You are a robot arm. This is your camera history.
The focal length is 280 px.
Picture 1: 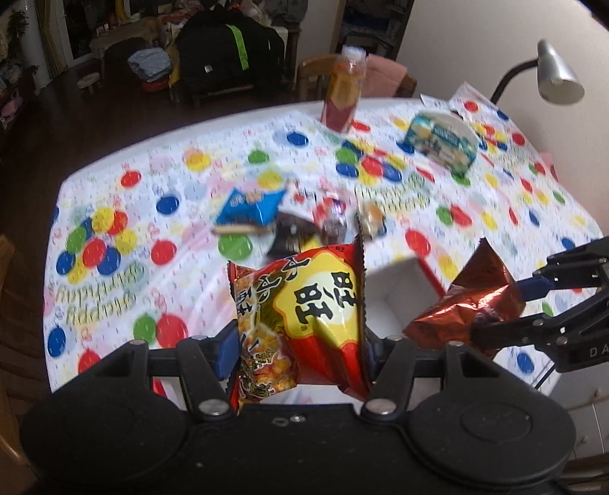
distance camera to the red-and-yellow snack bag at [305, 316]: 0.124 m
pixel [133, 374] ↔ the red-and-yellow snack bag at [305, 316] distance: 0.076 m
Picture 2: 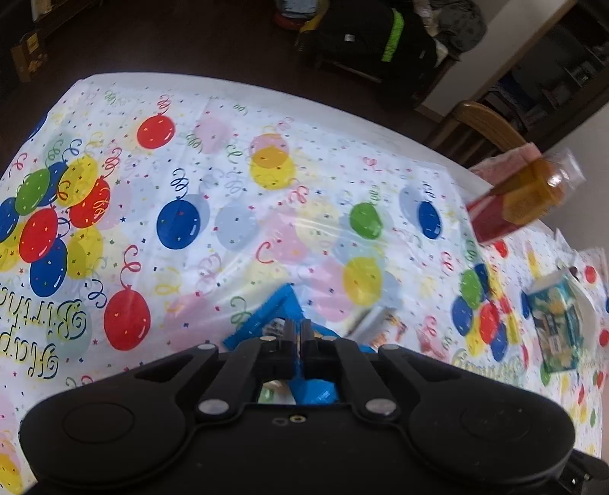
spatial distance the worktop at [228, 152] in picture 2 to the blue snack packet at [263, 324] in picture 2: 0.168 m
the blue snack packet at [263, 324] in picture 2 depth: 0.203 m
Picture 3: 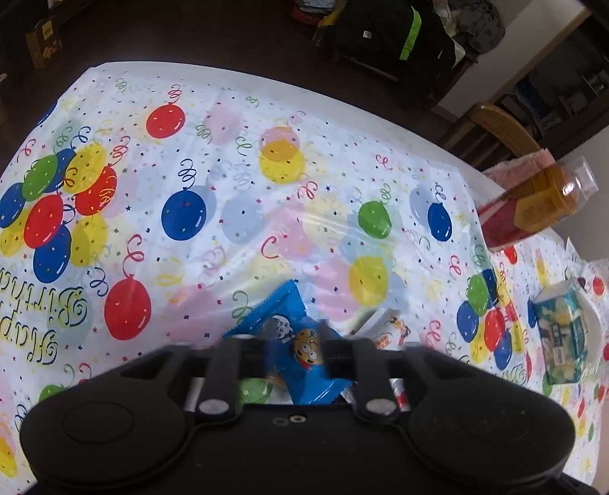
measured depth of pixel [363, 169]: 0.291 m
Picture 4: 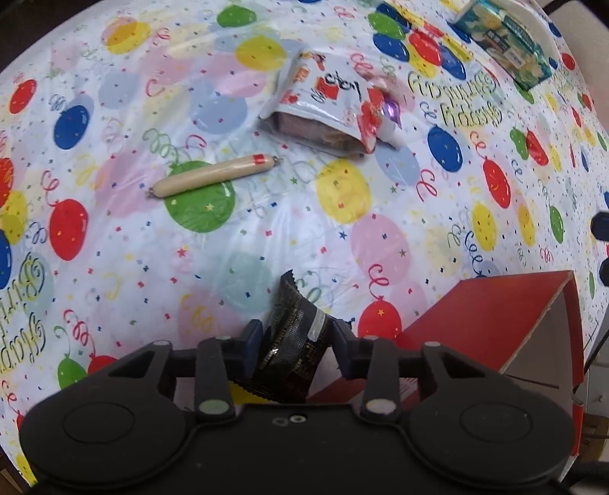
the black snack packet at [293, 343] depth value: 0.137 m
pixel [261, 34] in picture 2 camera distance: 1.534 m
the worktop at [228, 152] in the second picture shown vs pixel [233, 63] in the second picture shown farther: pixel [233, 63] in the second picture shown
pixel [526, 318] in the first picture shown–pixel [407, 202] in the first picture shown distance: 0.370 m
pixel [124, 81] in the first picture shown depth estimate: 2.027 m
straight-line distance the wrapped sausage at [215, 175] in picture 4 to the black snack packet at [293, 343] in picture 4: 0.113 m
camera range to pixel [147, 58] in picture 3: 1.112 m
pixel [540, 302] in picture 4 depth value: 0.106 m
